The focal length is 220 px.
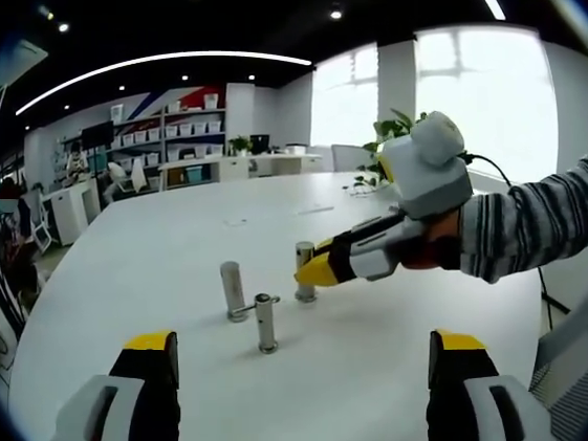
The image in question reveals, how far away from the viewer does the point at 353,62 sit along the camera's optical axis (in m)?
3.030

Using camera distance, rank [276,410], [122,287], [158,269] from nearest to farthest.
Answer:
[276,410] → [122,287] → [158,269]

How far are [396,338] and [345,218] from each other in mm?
377

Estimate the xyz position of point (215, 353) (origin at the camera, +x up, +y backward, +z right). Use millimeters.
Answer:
(-123, -171, -75)

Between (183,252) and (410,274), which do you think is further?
(183,252)

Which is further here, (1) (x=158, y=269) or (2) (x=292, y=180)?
(2) (x=292, y=180)

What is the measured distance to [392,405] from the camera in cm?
11.7

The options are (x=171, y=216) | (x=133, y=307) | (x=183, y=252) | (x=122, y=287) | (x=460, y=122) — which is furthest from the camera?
(x=460, y=122)

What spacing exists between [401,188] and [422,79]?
299.3 centimetres

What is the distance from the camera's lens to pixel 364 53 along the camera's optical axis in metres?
2.777

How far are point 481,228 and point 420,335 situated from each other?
0.136 meters

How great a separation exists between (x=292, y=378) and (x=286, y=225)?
1.172 feet

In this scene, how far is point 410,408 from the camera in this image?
11.0 centimetres

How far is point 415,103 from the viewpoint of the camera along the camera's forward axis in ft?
7.087

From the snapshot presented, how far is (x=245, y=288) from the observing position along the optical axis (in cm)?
27.2

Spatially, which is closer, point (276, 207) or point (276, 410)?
point (276, 410)

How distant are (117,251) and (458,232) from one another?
531 mm

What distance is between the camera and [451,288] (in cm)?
25.9

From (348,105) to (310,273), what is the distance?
3862 millimetres

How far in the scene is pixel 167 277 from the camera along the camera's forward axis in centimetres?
28.4

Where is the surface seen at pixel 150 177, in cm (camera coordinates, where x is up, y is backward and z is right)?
(100.0, -407.8, -313.2)

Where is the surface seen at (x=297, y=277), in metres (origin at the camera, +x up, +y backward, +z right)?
(-0.056, -0.215, 0.003)

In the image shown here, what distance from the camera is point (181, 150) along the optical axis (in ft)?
14.269
